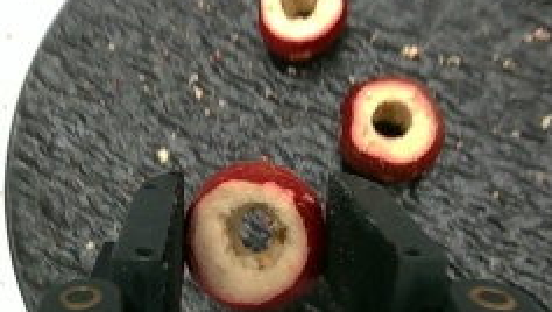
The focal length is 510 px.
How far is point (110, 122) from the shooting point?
6.89 inches

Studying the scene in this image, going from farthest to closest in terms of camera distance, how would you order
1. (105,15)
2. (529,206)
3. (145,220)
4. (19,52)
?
(19,52) → (105,15) → (529,206) → (145,220)

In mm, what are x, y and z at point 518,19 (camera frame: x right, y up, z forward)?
(73, 42, 166)

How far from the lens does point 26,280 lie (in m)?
0.154

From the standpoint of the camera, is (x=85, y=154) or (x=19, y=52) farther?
(x=19, y=52)

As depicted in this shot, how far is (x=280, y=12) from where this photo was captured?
0.163 meters

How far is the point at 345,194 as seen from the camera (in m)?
0.095

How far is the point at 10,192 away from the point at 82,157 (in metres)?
0.027

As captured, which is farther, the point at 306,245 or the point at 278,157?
the point at 278,157

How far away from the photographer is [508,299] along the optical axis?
0.226 feet

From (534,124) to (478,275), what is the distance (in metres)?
0.048

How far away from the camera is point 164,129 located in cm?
17.5

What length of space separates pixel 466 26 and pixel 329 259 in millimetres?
104

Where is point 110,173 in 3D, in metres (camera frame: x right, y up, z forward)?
(-0.058, -0.006, 0.170)

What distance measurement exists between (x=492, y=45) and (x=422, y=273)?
116 millimetres

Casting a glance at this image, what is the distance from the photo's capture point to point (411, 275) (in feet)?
0.240

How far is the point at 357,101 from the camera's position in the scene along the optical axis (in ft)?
0.491

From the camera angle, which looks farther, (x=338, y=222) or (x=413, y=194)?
(x=413, y=194)

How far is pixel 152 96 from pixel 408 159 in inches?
3.53

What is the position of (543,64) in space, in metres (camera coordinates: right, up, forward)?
(0.079, 0.027, 0.162)

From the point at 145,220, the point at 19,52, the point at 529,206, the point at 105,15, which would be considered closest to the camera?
the point at 145,220

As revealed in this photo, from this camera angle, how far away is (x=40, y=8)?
20.8 cm

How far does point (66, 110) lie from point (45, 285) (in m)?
0.061
